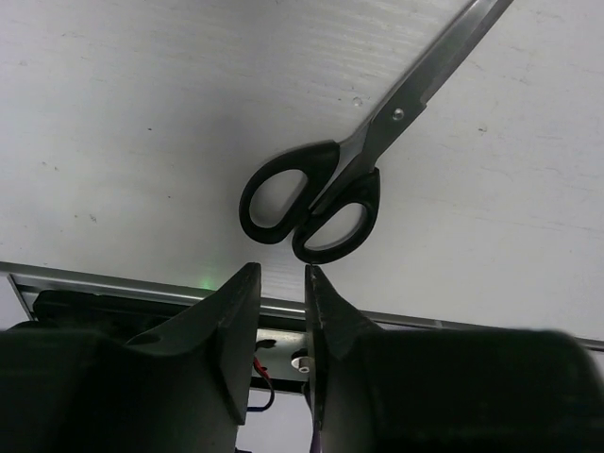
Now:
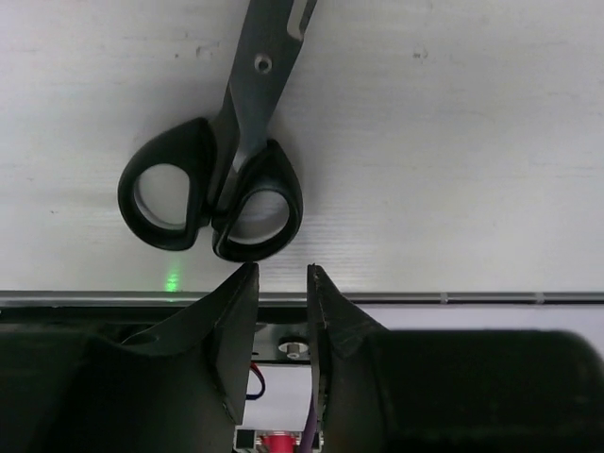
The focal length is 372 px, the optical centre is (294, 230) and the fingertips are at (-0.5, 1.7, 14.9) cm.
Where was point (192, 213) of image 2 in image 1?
[294, 212]
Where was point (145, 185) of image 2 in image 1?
[269, 186]
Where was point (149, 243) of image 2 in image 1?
[247, 233]
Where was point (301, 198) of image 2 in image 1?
[376, 216]
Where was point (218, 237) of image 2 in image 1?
[300, 238]
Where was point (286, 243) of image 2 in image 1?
[347, 254]
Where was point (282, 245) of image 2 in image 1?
[343, 255]
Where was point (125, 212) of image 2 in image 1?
[242, 205]
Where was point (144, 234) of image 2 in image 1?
[247, 225]
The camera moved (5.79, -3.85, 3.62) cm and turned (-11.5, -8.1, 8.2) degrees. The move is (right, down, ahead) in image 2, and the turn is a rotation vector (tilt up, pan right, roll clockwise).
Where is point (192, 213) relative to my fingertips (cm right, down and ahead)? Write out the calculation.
In image 1: (294, 212)
Lens distortion: small
With the camera's turn undone = (294, 212) rotated by (11.5, 8.1, -8.2) degrees = (340, 131)
Shift in x = 340 - 192 = 148 px
Pixels from centre = 340 - 294 = 46 px
Depth = (focal length * move right - pixels from centre * move ahead) / shift = (372 * 5.79 - 46 * 3.62) / 148 = (2153.88 - 166.52) / 148 = 1987.36 / 148 = 13.4 cm
Right of the camera = (x - centre x) * depth / focal length = (192 - 294) * 13.4 / 372 = -3.7 cm
Down from the camera = (y - centre y) * depth / focal length = (213 - 230) * 13.4 / 372 = -0.6 cm
From the fingertips = (right, down, depth) - fingertips = (-3.7, -0.6, 13.4) - (-0.5, 1.7, 14.9) = (-3.2, -2.3, -1.5) cm
If I closed now, would that point be between the fingertips? no
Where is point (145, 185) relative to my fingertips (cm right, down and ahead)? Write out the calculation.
In image 1: (269, 186)
Lens distortion: small
With the camera's turn undone = (269, 186) rotated by (11.5, 8.1, -8.2) degrees = (310, 108)
Shift in x = 310 - 145 = 165 px
Pixels from centre = 310 - 294 = 16 px
Depth = (focal length * move right - pixels from centre * move ahead) / shift = (372 * 5.79 - 16 * 3.62) / 165 = (2153.88 - 57.92) / 165 = 2095.96 / 165 = 12.7 cm
Right of the camera = (x - centre x) * depth / focal length = (145 - 294) * 12.7 / 372 = -5.1 cm
Down from the camera = (y - centre y) * depth / focal length = (185 - 230) * 12.7 / 372 = -1.5 cm
From the fingertips = (right, down, depth) - fingertips = (-5.1, -1.5, 12.7) - (-0.5, 1.7, 14.9) = (-4.6, -3.2, -2.2) cm
If I closed now, would that point be between the fingertips? no
